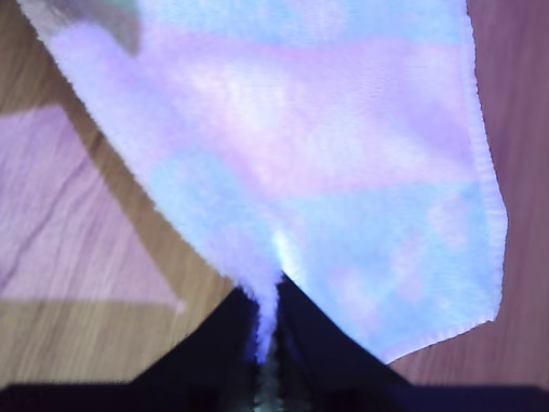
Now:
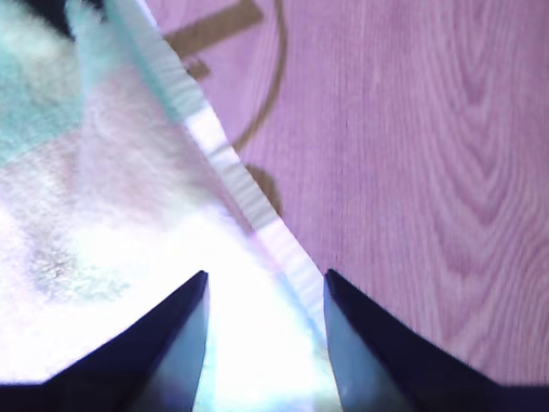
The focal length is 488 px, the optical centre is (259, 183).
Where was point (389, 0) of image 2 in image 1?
out of view
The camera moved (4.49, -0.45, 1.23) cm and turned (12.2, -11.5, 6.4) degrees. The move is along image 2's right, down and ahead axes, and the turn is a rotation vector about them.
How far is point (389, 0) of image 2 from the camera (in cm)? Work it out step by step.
Same point in image 1: out of view, so can't triangulate
Estimated depth ≈ 25.4 cm
